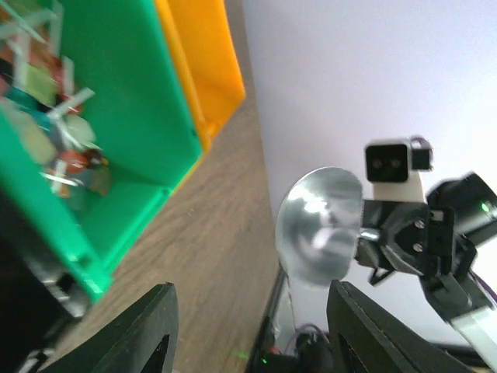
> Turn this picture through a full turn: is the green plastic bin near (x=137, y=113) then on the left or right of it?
Left
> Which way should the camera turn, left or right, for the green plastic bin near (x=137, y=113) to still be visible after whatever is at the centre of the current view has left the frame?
Left
